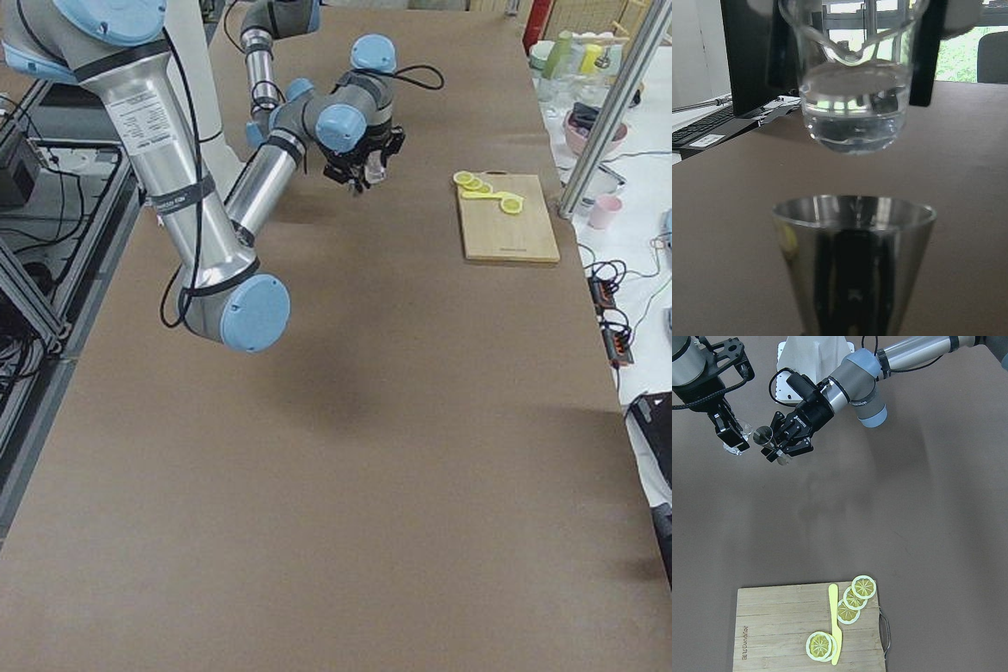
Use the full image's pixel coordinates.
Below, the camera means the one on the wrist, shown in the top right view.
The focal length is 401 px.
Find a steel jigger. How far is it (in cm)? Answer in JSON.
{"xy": [853, 262], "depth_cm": 10.4}
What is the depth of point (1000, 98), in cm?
97.9
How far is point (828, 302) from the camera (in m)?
0.111
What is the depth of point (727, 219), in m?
0.550
